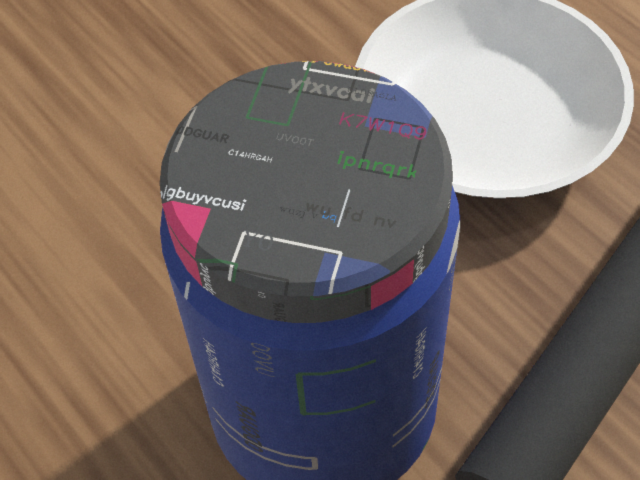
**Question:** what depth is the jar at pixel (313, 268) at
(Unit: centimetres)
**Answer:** I'd say 22.0 centimetres.

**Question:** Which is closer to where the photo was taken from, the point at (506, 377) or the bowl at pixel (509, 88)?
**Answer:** The point at (506, 377), I think.

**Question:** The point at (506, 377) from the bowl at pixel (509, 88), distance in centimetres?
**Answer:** Roughly 11.5 centimetres.

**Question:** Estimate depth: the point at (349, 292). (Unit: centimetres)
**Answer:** The point at (349, 292) sits about 22.0 centimetres away.

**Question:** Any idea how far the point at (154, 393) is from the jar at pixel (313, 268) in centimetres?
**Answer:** 13.6 centimetres

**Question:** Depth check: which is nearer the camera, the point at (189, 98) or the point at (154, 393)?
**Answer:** The nearer one is the point at (154, 393).

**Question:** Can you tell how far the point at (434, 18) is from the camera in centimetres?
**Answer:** The depth is 40.6 centimetres.

